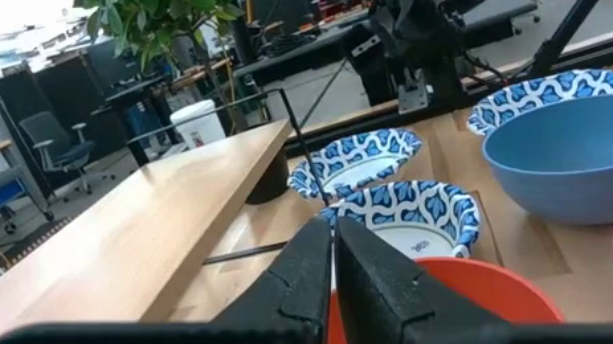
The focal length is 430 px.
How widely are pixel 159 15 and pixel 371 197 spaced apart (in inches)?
13.36

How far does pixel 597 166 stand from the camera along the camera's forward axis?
0.397 metres

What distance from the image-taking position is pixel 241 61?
1.287 meters

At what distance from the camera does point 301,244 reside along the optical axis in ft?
0.284

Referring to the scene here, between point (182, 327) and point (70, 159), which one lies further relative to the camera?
point (70, 159)

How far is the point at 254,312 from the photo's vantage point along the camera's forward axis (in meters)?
0.060

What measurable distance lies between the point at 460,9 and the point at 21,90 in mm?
5671

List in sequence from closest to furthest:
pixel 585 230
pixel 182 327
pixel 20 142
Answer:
pixel 182 327, pixel 585 230, pixel 20 142

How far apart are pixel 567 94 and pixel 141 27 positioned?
55.0 cm

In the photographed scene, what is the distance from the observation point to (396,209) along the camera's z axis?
451mm

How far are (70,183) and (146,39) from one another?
5.421 meters

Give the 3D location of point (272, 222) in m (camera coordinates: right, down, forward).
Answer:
(-0.047, 0.069, 0.583)

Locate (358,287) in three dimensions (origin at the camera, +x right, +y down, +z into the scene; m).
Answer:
(0.009, 0.021, 0.079)

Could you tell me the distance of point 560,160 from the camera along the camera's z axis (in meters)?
0.413

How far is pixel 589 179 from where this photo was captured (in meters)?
0.299

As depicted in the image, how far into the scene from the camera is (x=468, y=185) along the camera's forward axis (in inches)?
19.09

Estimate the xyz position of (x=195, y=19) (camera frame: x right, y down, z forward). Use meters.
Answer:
(-0.145, -0.198, 0.545)

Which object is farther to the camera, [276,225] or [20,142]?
[20,142]

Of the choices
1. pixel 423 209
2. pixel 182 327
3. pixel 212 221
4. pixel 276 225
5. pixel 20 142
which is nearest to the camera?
pixel 182 327

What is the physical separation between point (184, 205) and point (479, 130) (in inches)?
14.64

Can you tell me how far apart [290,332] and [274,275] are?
38 millimetres

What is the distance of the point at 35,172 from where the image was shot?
16.323 ft

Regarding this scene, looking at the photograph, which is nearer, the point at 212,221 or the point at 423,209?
the point at 212,221
